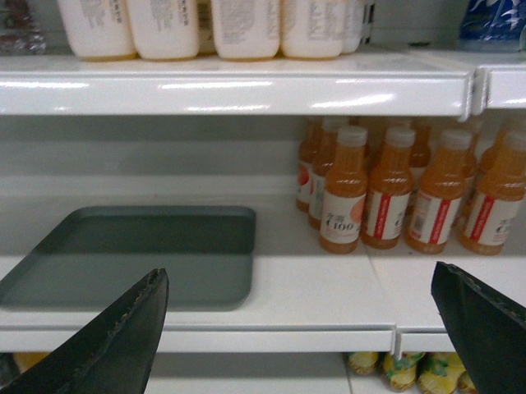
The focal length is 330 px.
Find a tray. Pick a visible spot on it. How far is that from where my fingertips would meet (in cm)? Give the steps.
Where the fingertips would meet: pixel (299, 278), depth ≈ 10.1 cm
Tray: pixel (156, 258), depth ≈ 51.4 cm
Forward = object depth - fingertip depth = 51.4 - 10.1 = 41.3 cm
Right of the fingertips ≈ -18.5 cm
Down from the fingertips ≈ 6.3 cm
Distance = √(forward² + right² + down²) = √(41.3² + (-18.5)² + 6.3²) = 45.7 cm
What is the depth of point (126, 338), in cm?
7.5
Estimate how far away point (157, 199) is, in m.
0.679
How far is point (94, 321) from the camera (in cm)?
7.6
